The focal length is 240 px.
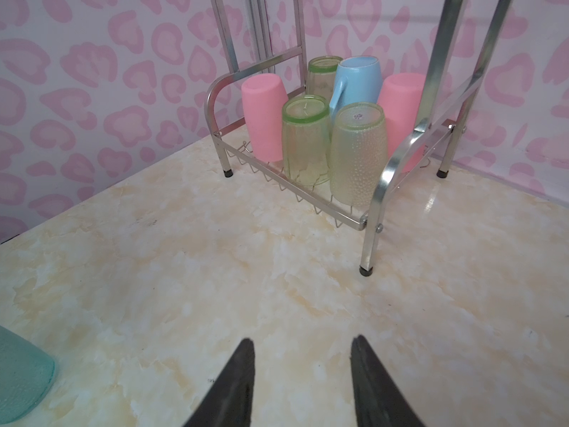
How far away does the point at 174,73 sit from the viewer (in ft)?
1.857

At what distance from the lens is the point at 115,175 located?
58.3 cm

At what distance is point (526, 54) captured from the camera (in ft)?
0.977

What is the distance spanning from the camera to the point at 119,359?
27.9cm

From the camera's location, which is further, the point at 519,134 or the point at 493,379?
the point at 519,134

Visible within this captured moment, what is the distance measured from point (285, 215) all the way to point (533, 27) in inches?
15.73

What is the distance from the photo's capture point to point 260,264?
332mm

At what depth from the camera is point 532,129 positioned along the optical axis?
0.329 metres

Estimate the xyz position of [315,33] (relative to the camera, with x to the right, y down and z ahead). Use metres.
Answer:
(0.071, -0.372, 0.525)

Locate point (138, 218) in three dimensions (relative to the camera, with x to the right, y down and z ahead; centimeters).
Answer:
(-25.1, 0.9, 43.1)

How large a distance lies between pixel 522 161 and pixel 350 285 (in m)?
0.345

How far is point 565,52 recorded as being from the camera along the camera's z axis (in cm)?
27.2

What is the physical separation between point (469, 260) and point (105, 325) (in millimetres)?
461

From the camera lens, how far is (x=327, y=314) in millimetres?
273

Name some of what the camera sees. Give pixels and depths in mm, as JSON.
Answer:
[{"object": "dish rack", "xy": [386, 177], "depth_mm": 211}]

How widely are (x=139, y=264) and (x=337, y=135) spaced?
32.6 cm

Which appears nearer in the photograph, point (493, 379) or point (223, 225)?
point (493, 379)

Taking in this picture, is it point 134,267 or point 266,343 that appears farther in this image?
point 134,267
